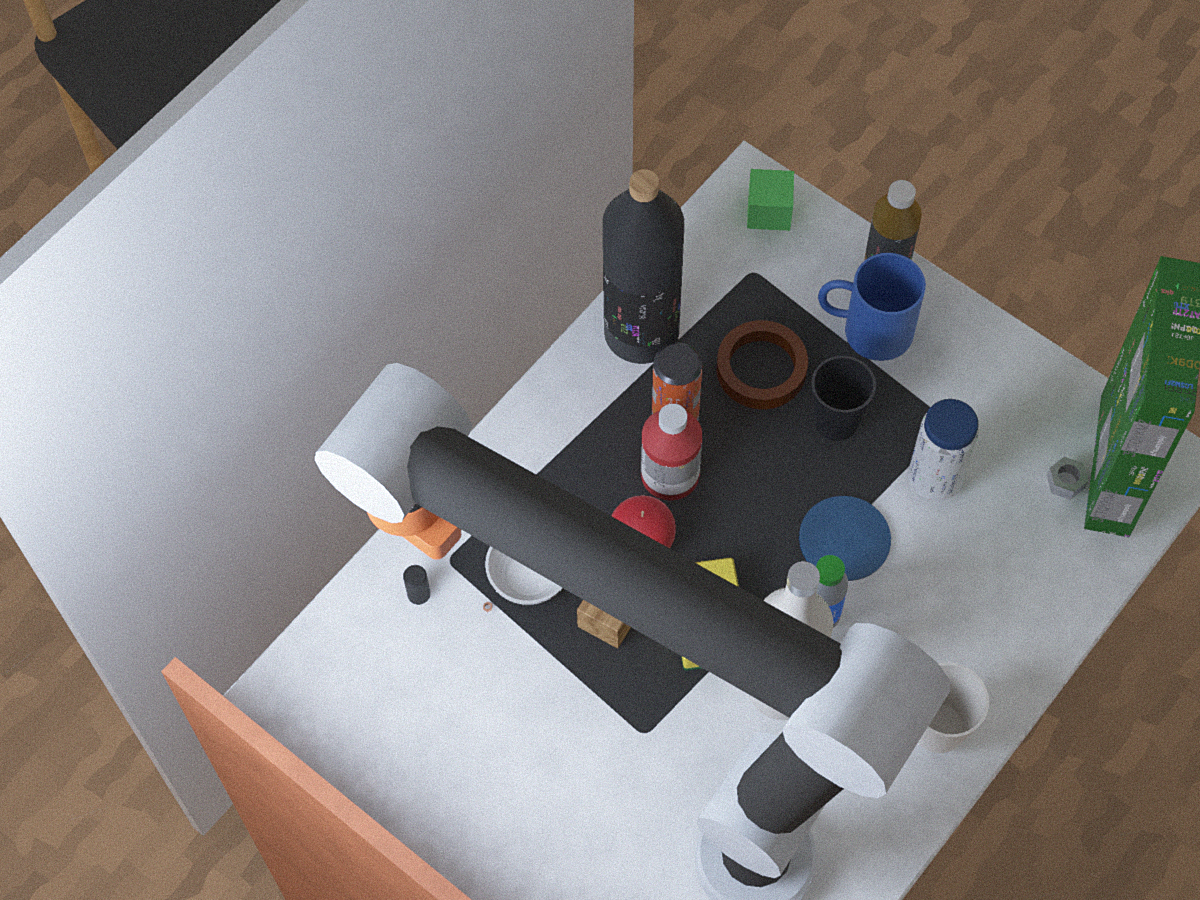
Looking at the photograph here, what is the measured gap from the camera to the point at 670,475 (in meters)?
2.335

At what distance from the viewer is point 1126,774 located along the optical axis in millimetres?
3080

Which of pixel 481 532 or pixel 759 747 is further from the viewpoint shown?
pixel 759 747

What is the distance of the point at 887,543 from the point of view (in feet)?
7.750

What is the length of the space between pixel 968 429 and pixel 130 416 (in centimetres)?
87.3

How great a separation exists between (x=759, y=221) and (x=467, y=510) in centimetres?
87.8

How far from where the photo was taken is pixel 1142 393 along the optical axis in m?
2.119

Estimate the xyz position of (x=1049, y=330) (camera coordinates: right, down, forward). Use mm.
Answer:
(716, -190, 3408)

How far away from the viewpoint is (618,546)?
1.732 meters

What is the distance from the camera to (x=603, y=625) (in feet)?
7.471

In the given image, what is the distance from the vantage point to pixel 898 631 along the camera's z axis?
2.321 meters

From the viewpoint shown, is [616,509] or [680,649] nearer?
[680,649]

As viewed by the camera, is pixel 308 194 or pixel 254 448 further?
pixel 254 448

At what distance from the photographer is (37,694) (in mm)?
3149

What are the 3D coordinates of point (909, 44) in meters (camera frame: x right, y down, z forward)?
(0.530, -0.694, 3.662)

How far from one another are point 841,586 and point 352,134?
68.9 cm

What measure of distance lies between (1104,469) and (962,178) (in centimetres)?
133.1
